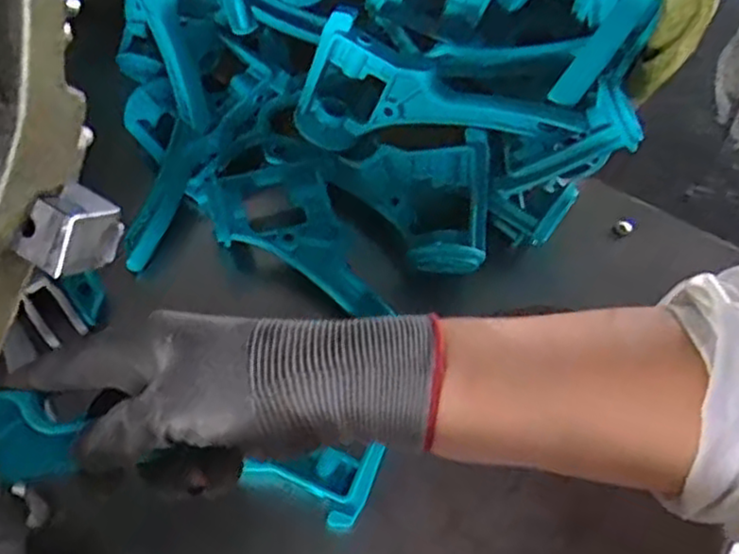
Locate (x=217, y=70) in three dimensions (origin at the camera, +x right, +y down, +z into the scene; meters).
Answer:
(-0.110, -0.150, 0.518)

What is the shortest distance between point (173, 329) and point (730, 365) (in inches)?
8.66

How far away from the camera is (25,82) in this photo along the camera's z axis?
0.585ft

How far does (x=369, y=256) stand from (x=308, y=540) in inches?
7.35

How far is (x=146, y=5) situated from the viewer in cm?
47.0

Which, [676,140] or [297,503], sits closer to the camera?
[297,503]

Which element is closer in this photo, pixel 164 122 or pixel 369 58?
pixel 369 58

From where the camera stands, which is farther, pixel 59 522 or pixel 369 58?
pixel 369 58

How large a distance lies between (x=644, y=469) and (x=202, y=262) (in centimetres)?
28.8

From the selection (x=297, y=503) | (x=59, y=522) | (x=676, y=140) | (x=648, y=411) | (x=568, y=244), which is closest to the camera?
(x=648, y=411)

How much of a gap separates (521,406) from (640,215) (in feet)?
0.786

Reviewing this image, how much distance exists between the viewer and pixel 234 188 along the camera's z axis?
444 millimetres

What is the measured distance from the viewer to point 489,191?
43.3 centimetres

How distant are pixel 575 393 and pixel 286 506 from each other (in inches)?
6.74

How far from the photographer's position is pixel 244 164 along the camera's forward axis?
19.99 inches

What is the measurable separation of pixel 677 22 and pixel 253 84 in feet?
0.832

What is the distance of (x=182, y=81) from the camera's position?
45.8cm

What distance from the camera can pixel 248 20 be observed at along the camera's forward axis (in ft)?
1.490

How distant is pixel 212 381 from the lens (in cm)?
27.1

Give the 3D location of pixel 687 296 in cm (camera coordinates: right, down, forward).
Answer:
(14.1, 0.9, 32.6)

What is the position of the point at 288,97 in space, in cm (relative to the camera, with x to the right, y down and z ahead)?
(-5.3, -11.7, 46.8)

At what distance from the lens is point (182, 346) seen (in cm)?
28.2

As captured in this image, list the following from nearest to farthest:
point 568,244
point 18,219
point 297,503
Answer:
point 18,219 → point 297,503 → point 568,244
